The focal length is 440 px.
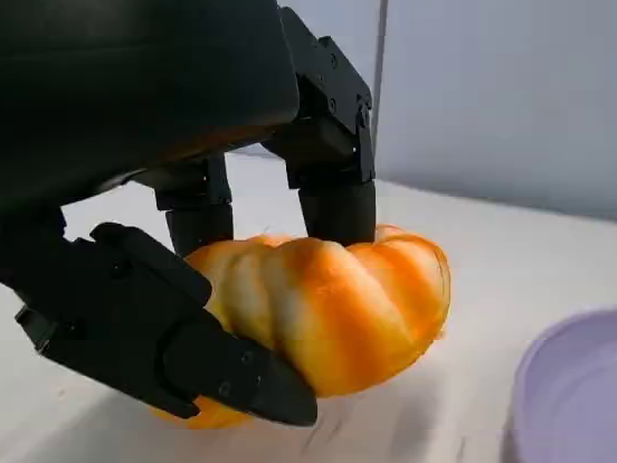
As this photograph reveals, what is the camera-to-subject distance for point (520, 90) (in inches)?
14.15

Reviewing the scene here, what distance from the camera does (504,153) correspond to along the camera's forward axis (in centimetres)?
38.4

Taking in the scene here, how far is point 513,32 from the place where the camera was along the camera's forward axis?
1.133 feet

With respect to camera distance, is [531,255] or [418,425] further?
[531,255]

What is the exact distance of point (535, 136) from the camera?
14.46 inches

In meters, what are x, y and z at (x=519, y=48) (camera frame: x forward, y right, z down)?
(0.348, 0.167, -0.145)

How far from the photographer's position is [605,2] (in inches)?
12.31

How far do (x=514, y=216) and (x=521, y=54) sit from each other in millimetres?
131

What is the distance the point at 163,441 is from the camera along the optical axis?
167mm

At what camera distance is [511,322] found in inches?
9.64

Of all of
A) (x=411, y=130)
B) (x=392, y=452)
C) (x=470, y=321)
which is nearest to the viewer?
(x=392, y=452)

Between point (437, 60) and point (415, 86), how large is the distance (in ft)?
0.09

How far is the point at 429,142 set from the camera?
410 mm

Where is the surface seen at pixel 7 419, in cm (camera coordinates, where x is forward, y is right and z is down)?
(17.2, -12.0, 7.5)

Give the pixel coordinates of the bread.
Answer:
(323, 305)

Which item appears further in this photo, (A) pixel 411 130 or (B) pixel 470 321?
(A) pixel 411 130

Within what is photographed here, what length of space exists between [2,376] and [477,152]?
14.82 inches

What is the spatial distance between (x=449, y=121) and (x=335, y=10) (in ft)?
0.47
